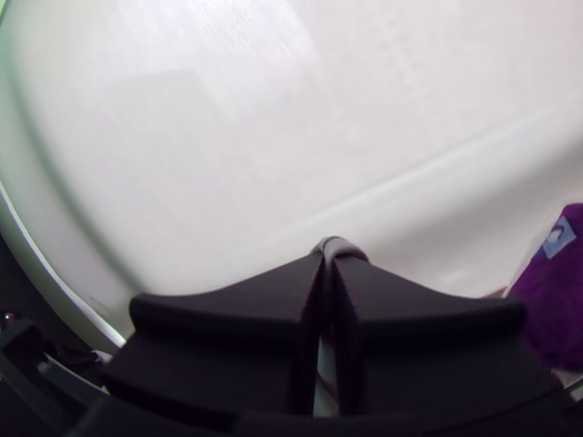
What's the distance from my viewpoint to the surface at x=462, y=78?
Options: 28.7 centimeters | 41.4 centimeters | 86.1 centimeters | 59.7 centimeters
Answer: 28.7 centimeters
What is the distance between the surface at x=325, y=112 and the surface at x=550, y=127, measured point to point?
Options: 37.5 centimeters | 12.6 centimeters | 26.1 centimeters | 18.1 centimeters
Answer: 37.5 centimeters
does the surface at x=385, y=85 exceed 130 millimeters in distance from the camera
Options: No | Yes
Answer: Yes
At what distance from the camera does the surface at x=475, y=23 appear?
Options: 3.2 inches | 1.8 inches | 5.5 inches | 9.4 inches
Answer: 9.4 inches
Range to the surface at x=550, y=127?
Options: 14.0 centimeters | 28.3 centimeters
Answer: 28.3 centimeters
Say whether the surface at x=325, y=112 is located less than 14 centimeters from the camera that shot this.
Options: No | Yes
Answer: No
